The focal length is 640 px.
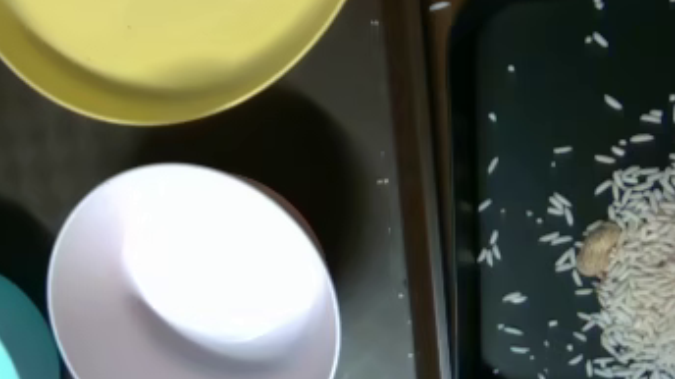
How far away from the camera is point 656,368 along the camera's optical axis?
0.844ft

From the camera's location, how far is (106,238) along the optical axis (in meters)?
0.259

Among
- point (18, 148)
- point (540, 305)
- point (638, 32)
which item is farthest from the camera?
point (18, 148)

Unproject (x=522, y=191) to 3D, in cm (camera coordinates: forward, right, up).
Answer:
(25.3, 6.7, -0.1)

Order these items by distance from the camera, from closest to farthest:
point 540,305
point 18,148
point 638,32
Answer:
point 638,32, point 540,305, point 18,148

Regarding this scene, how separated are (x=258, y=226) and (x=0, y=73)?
0.141m

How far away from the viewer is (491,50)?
0.245m

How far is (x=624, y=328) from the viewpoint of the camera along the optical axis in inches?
10.07

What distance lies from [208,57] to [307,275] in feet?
0.320

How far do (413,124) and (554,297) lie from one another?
0.280 ft

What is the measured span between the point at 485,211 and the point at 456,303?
0.125 feet

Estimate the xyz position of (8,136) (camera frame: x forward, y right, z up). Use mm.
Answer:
(283, -156, 26)

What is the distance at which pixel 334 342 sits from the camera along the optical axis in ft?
0.761

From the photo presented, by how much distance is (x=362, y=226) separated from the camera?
265 millimetres

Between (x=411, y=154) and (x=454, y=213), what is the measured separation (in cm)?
2.8

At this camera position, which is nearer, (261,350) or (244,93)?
(244,93)

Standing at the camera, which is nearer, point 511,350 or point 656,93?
point 656,93

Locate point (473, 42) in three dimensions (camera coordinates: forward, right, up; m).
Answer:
(0.245, 0.048, 0.053)

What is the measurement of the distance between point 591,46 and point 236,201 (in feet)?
0.463

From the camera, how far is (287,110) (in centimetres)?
26.0

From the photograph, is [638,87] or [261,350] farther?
[261,350]

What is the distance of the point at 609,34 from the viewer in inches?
9.38

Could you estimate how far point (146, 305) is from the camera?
0.286 meters
